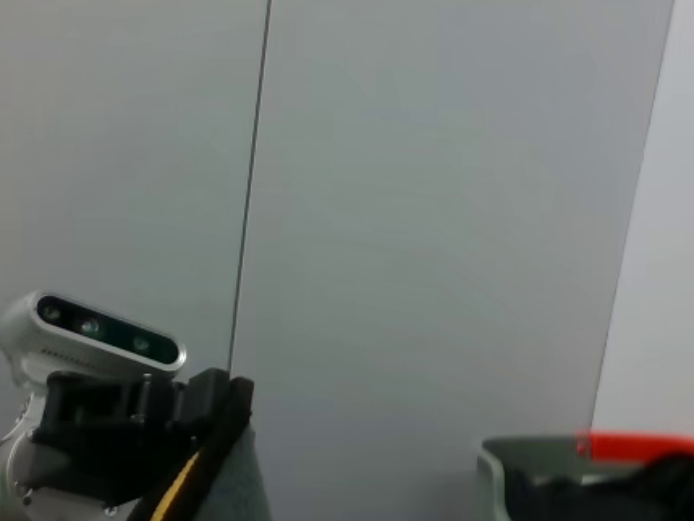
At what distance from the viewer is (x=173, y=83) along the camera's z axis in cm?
77.1

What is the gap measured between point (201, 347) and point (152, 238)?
100 millimetres

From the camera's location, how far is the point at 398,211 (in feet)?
2.84

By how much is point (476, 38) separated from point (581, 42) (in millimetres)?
112

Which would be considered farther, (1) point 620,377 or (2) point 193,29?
(1) point 620,377

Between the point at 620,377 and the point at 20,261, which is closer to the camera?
the point at 20,261

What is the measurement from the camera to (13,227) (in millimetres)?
739

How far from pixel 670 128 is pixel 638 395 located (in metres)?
0.26

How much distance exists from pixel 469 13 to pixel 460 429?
0.38 m

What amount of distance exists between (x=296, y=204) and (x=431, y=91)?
157mm

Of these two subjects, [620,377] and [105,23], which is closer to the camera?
[105,23]

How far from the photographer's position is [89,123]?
0.75 metres

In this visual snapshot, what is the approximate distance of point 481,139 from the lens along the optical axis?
0.89 metres

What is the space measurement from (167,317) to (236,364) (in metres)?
0.07

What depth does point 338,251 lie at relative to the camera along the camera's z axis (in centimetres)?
84.9

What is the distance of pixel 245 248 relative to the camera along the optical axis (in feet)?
2.67

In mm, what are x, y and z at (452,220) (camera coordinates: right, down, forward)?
(96, -36, 890)

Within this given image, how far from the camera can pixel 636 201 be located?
3.161ft

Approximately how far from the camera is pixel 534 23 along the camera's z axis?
89.4cm

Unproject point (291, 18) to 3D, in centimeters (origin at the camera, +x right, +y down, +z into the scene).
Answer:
(-4.5, -19.6, 80.2)

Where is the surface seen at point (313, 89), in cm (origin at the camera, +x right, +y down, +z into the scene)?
(-2.8, -14.1, 81.8)
